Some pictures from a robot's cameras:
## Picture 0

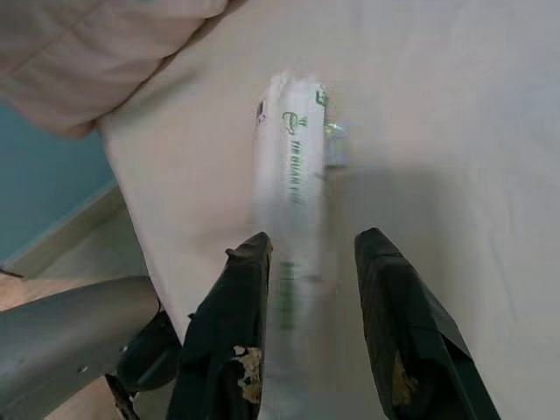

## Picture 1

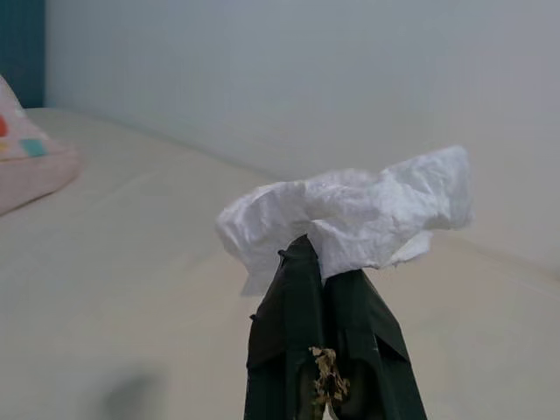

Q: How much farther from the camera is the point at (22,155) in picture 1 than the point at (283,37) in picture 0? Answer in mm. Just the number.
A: 265
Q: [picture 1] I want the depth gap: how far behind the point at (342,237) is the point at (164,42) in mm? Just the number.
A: 721
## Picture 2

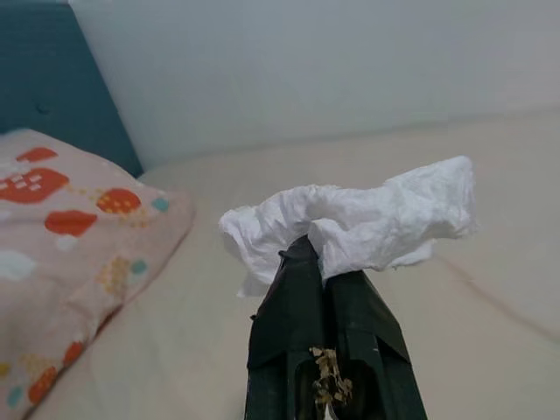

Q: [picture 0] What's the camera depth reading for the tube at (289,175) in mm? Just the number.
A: 143
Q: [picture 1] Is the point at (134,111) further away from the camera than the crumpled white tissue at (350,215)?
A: yes
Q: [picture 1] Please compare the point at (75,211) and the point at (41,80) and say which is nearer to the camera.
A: point at (75,211)
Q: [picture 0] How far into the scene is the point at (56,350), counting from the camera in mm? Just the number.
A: 250
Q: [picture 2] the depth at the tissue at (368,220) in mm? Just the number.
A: 86
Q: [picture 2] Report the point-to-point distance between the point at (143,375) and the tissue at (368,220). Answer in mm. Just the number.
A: 400
